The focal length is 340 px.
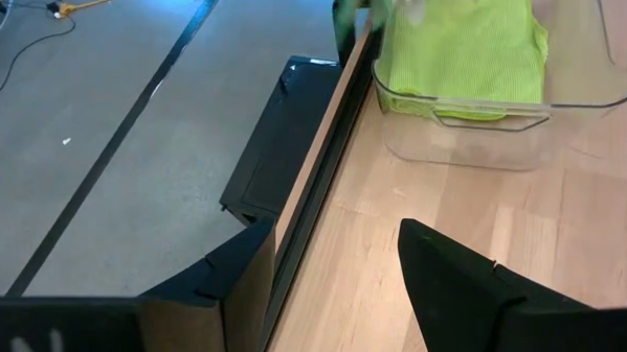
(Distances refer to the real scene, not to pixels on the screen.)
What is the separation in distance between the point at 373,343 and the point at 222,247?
0.752ft

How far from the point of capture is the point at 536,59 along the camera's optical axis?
13.22 inches

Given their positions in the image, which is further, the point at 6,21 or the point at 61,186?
the point at 6,21

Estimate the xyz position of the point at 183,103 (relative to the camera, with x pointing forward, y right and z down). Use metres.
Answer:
(1.628, -0.629, -0.349)

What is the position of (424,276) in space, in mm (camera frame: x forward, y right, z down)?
(85, 28, 25)

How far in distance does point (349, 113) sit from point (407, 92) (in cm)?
6.3

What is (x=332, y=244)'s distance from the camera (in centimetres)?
30.7

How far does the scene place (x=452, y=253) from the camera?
3.08 inches

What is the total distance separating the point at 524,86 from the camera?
0.323 metres

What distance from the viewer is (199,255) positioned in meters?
1.275

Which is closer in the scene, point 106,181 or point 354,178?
point 354,178

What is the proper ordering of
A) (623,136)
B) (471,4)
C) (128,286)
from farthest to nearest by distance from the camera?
(128,286) > (471,4) > (623,136)

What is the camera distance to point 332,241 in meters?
0.308

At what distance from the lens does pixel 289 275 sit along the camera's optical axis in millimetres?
292

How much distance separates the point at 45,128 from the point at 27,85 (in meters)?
0.417

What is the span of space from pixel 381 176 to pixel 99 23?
2391mm

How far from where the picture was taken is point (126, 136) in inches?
62.91

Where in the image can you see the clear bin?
[463, 141]
